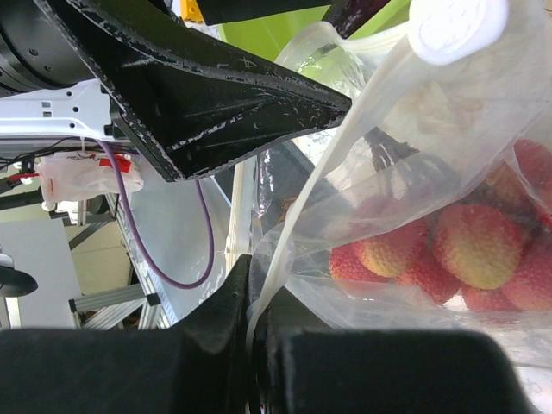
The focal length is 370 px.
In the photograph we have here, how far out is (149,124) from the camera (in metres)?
0.14

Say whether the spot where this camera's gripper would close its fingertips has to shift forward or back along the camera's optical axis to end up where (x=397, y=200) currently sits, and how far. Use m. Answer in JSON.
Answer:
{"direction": "forward", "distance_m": 0.030}

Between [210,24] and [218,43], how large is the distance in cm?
10.3

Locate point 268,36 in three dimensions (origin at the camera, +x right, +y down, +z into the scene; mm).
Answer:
(-8, -168, 368)

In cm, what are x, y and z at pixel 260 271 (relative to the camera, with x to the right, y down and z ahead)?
(-0.5, 2.0, 11.7)

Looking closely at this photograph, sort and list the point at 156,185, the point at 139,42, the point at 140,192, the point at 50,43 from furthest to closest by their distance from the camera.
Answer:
the point at 140,192
the point at 156,185
the point at 50,43
the point at 139,42

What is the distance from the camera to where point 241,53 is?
137 millimetres

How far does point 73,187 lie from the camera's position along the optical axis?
726 millimetres

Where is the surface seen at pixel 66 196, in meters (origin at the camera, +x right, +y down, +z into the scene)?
(-0.423, -0.022, 0.729)

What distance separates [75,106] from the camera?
1.317ft

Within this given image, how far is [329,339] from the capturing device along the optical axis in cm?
3.3

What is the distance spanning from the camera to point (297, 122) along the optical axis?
0.16m

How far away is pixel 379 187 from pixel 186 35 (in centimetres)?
10.8

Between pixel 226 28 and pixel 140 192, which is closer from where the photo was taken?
pixel 226 28

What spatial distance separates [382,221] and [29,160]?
0.73 m

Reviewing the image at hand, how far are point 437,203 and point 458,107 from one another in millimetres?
49

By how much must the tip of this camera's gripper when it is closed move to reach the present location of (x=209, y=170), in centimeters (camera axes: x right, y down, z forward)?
(-2.2, -3.7, 2.1)

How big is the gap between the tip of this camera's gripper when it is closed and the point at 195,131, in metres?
0.06

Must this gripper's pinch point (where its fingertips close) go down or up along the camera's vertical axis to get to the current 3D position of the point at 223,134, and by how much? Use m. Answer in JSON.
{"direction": "up", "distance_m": 0.051}

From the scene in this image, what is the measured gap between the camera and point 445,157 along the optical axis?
0.18 metres

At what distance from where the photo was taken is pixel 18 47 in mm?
150

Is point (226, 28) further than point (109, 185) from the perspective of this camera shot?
No

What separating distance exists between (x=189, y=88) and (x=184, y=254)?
1.877 ft

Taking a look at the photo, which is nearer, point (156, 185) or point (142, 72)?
point (142, 72)

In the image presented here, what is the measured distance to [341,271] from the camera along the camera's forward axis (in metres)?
0.18

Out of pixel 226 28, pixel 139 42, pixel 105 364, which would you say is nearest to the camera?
pixel 105 364

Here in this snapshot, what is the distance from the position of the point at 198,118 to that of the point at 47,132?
0.34m
